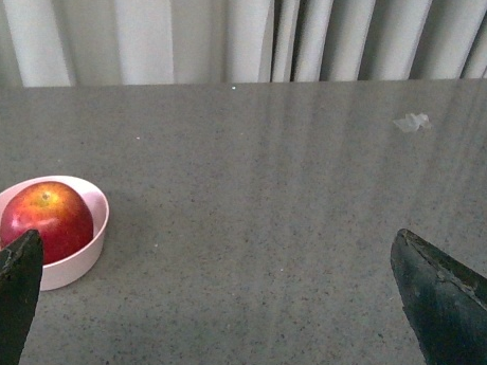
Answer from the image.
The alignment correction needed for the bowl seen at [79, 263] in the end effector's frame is 10 centimeters left and 20 centimeters down.
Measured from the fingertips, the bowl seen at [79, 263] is 29 centimeters away.
